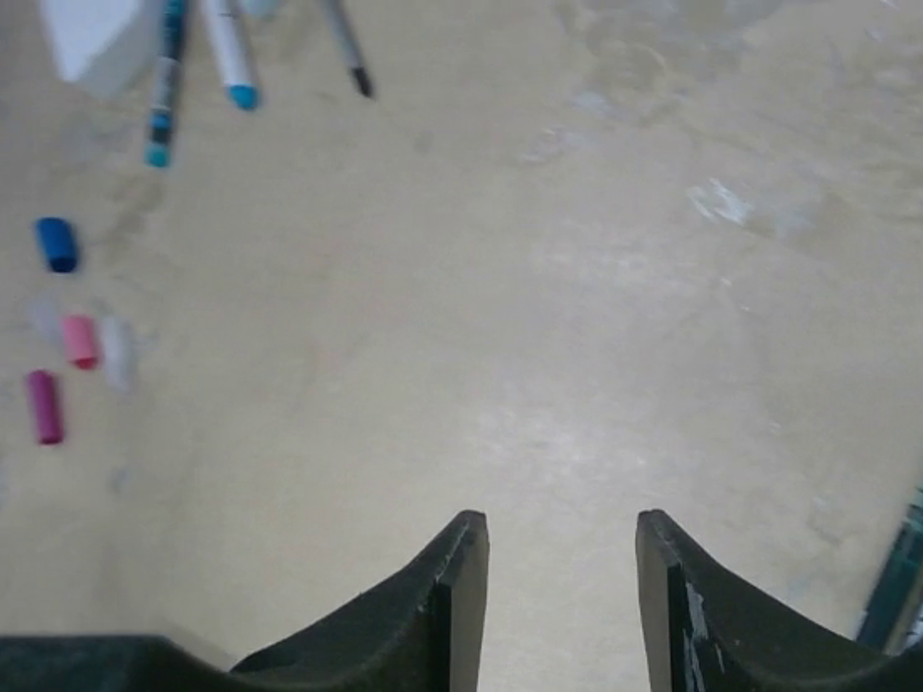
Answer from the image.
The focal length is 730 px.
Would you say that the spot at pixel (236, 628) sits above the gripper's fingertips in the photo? nope
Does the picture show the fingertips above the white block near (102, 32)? nope
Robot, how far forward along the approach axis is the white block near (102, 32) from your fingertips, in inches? 13.4
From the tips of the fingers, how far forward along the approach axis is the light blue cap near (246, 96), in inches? 11.0
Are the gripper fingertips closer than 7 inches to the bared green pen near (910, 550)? yep
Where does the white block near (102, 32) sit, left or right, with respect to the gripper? left
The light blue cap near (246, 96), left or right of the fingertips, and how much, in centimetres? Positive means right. -16.0
